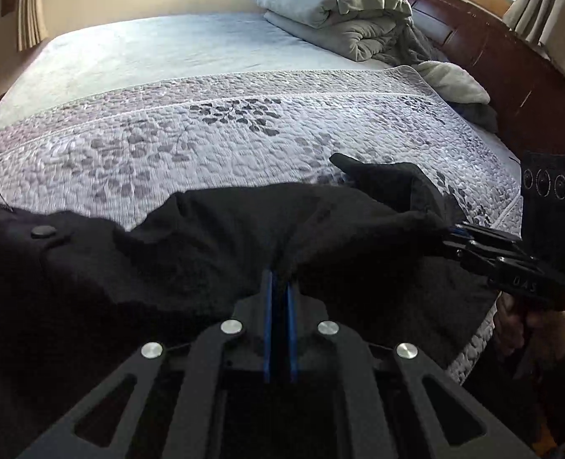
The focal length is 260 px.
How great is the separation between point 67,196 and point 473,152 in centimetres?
94.1

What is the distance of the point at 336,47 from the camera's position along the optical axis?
0.820 m

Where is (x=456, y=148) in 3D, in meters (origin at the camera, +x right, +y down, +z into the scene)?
(0.477, -0.213, 0.555)

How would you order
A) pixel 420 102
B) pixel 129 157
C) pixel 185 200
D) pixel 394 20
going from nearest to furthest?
pixel 185 200
pixel 129 157
pixel 420 102
pixel 394 20

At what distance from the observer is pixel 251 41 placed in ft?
2.482

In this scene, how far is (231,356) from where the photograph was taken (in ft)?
0.217

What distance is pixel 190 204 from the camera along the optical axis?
0.481 feet

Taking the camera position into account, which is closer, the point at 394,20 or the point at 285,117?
the point at 285,117

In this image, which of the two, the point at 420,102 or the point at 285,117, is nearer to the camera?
the point at 285,117

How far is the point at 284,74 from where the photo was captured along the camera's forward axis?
602 mm

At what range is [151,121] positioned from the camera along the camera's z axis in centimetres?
37.3

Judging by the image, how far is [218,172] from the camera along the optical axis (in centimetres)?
32.8

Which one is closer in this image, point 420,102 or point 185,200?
point 185,200

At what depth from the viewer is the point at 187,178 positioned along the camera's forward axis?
310 mm

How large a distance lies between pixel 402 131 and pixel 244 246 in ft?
1.805

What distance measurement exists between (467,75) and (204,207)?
1192 millimetres

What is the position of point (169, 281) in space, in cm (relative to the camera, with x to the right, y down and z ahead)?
(-5.9, 2.8, 12.3)

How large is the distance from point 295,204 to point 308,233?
0.078ft

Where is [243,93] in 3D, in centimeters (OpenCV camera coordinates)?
(-8.4, -29.1, 49.2)

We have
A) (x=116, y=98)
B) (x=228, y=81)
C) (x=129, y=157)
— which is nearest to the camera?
(x=129, y=157)

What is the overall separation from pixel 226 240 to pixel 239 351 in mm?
77

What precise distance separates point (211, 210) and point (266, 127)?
0.326m

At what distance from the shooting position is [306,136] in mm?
421
